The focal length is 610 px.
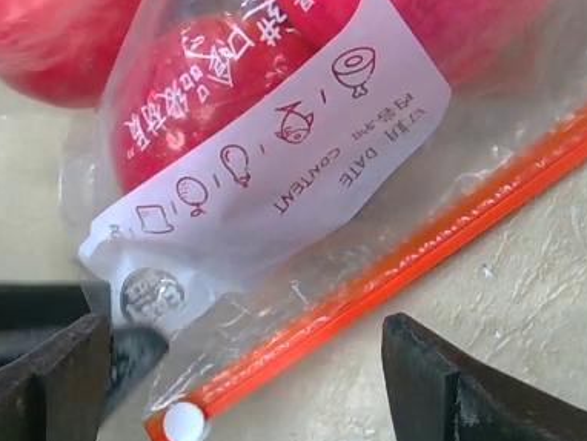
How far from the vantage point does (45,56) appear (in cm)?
20.1

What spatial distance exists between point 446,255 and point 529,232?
0.025 m

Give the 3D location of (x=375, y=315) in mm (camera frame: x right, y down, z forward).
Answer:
(28, 33, 211)

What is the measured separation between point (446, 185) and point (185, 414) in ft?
0.391

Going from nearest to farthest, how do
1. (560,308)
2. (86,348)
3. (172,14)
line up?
(86,348) < (172,14) < (560,308)

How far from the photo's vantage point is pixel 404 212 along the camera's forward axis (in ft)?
0.676

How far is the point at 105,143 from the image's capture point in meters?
0.173

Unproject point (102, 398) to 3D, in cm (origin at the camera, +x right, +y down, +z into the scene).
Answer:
(-4.5, 4.2, 13.6)

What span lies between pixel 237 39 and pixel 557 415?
0.105 m

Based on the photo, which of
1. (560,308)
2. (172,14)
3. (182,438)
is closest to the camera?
(172,14)

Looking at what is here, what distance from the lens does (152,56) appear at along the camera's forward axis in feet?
0.514

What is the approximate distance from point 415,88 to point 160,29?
6.6 cm

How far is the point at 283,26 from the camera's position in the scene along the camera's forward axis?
0.142 metres

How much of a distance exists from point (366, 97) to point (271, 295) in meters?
0.104

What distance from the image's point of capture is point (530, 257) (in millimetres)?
187

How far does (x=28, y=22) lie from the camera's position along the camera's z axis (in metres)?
0.196

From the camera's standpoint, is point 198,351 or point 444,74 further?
point 198,351

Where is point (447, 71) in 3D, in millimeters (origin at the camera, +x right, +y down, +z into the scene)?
(38, -37, 155)

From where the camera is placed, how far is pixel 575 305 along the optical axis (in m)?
0.181

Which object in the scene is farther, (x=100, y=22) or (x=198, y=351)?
(x=198, y=351)

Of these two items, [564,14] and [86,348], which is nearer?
[86,348]

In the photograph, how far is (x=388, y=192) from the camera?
0.209 m
